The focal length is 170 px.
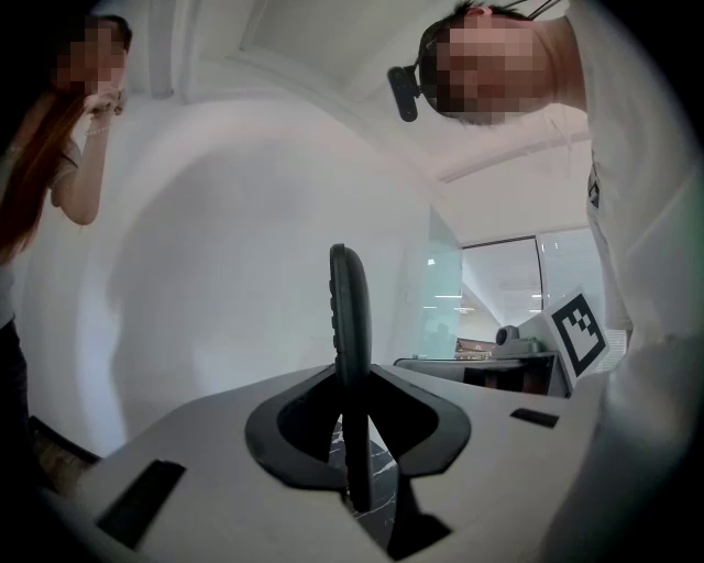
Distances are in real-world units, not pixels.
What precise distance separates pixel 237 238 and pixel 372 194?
859 mm

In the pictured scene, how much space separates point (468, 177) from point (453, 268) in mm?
1450

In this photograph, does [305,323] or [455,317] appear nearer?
[305,323]

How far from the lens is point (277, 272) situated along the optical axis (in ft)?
2.269

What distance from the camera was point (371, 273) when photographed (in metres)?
0.995

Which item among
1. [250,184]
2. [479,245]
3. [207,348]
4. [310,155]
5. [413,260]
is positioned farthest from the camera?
[479,245]

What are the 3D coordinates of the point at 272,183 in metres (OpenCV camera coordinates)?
(-0.380, -0.464, 0.679)

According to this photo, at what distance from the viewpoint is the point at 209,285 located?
52.9cm

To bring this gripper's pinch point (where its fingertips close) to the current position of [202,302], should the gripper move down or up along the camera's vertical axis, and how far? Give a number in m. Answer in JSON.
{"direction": "down", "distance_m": 0.034}

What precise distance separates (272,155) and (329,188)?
35.0 cm

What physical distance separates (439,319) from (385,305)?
70.7cm

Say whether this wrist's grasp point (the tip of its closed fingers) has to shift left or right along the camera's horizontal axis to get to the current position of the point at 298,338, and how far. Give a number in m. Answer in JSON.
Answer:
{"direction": "left", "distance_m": 0.257}

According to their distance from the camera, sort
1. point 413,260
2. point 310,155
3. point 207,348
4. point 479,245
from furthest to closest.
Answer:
point 479,245, point 413,260, point 310,155, point 207,348

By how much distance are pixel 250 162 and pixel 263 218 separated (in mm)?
302

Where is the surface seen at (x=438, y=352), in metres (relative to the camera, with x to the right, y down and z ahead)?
(0.811, 0.681, 1.392)

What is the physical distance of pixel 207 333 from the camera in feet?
1.674

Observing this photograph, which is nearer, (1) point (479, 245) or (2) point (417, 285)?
(2) point (417, 285)

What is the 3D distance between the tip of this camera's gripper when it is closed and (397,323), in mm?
1070

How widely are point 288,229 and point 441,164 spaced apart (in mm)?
2255

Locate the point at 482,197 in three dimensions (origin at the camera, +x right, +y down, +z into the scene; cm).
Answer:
(178.3, -114.2, 179.4)

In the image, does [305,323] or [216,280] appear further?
[305,323]

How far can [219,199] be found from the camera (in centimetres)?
54.8

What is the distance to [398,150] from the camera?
1.564 metres

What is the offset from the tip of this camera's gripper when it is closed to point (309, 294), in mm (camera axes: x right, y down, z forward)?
(-211, 12, 662)

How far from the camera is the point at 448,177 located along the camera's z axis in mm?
1872

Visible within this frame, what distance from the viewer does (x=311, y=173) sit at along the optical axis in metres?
0.797

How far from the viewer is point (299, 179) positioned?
0.759 metres
